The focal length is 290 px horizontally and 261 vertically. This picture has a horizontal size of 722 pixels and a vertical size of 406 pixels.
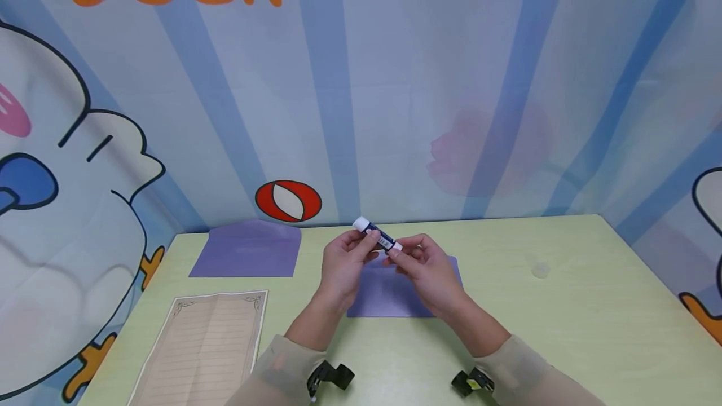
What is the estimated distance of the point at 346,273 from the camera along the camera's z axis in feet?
1.35

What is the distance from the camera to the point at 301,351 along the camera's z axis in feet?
1.21

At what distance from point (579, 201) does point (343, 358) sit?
62.0cm

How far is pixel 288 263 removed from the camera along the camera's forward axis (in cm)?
61.8

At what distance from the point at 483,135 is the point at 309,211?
1.303 ft

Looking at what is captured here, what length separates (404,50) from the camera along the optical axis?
0.41 m

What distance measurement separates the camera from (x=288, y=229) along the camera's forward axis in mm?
664

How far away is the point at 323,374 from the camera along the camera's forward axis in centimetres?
37.7

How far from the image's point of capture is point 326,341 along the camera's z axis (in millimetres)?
400

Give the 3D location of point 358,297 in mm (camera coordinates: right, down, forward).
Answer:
(-6, 196, 552)

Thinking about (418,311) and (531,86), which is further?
(418,311)

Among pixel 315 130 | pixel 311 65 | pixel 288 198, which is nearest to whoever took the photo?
pixel 311 65

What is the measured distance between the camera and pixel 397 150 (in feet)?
1.81

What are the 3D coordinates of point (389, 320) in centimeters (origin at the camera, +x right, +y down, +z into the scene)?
(4.9, 22.8, 51.4)

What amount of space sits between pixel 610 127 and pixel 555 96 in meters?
0.14

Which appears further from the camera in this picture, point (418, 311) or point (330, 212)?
point (330, 212)

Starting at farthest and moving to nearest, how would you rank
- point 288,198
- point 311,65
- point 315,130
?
1. point 288,198
2. point 315,130
3. point 311,65

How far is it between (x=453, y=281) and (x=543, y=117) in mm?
341

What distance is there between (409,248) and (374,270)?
132mm

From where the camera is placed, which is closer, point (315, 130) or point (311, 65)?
point (311, 65)

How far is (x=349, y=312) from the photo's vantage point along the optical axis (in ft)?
1.75

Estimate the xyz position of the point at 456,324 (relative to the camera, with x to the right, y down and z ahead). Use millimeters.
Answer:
(133, 189, 411)

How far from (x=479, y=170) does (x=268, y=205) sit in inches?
17.72
